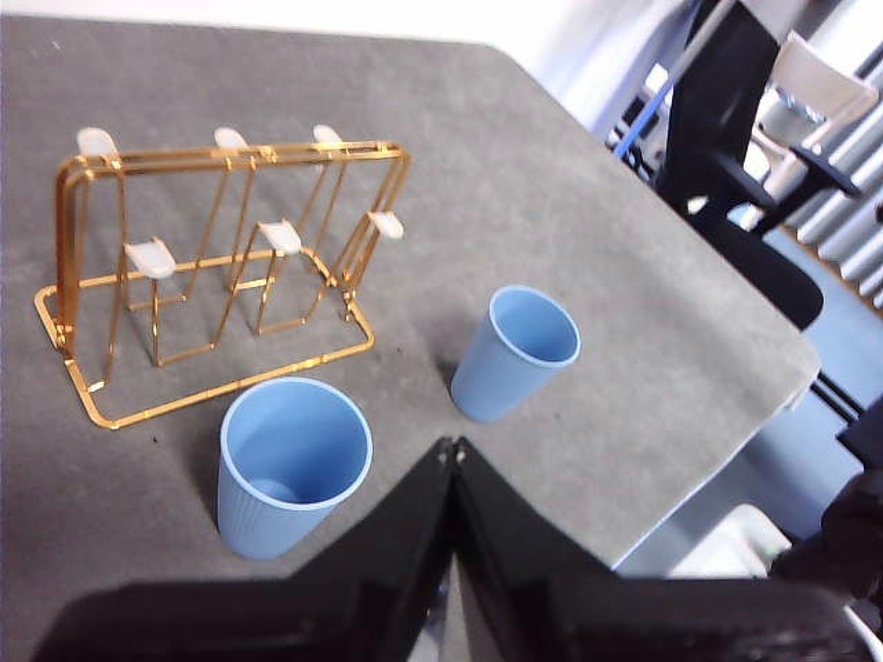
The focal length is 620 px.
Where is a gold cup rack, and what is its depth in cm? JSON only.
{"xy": [318, 152], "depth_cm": 42.4}
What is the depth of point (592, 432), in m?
0.61
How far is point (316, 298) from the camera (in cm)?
54.7
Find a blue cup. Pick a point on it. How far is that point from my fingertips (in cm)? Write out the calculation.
Where the fingertips would meet: pixel (451, 458), depth ~ 13.3 cm
Blue cup: pixel (295, 437), depth ~ 40.6 cm
Forward = object depth - fingertip depth = 40.6 - 13.3 = 27.3 cm
Right of the fingertips ~ -10.1 cm
Down from the fingertips ~ 4.2 cm
Distance = sqrt(forward**2 + right**2 + down**2) = sqrt(27.3**2 + (-10.1)**2 + 4.2**2) = 29.4 cm
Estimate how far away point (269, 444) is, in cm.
40.7
